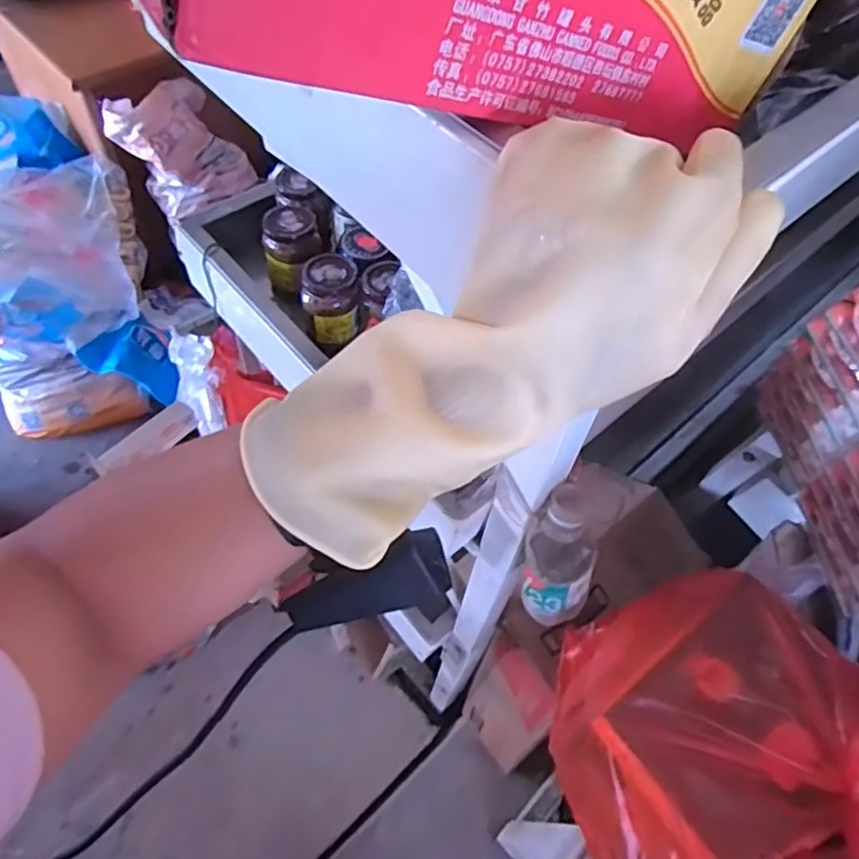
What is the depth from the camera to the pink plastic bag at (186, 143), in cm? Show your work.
Edge pixels: (106, 99), (186, 217)
True span parallel to the image plane ≈ 35.0 cm
Span in the image = sqrt((186 - 106)^2 + (217 - 99)^2) = 143 px
Focal length ≈ 630 px
Distance from the camera = focal length * true span / span in the image = 630 * 35.0 / 143 = 154.2 cm
